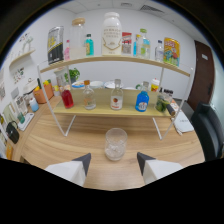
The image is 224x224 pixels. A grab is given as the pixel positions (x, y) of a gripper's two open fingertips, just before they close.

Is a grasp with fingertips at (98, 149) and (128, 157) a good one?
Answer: No

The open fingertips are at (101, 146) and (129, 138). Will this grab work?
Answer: Yes

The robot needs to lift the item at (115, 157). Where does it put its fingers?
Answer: [[102, 140], [129, 142]]

